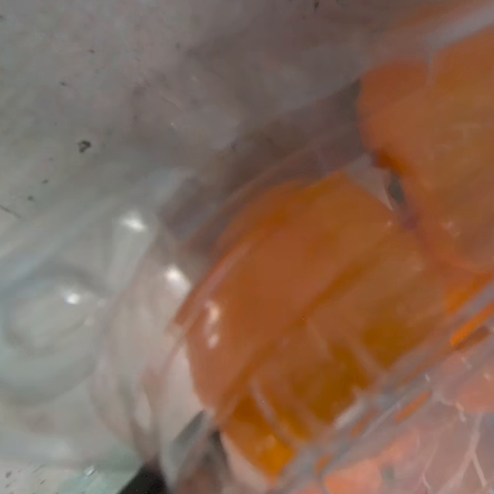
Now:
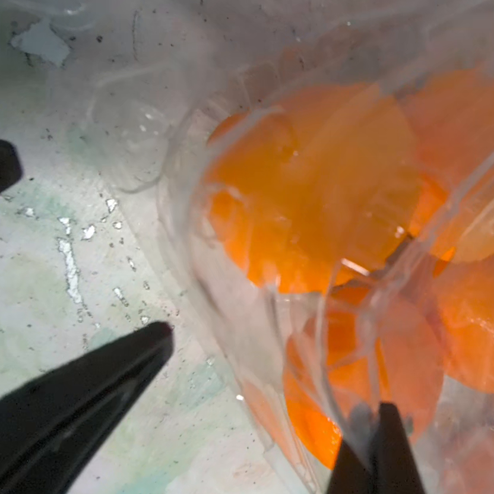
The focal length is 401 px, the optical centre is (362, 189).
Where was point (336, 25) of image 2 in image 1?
[368, 10]
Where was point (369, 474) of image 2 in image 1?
on the gripper
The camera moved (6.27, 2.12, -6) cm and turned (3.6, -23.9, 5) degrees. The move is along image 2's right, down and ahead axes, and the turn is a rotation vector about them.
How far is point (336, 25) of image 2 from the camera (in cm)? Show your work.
Match in image 1: (368, 10)
Lens distortion: small, but non-square pixels can throw off triangulation
Estimated depth ≈ 18.3 cm
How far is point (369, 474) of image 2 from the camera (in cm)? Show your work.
Match in image 1: it moves with the camera, so can't triangulate
Estimated depth ≈ 7.3 cm
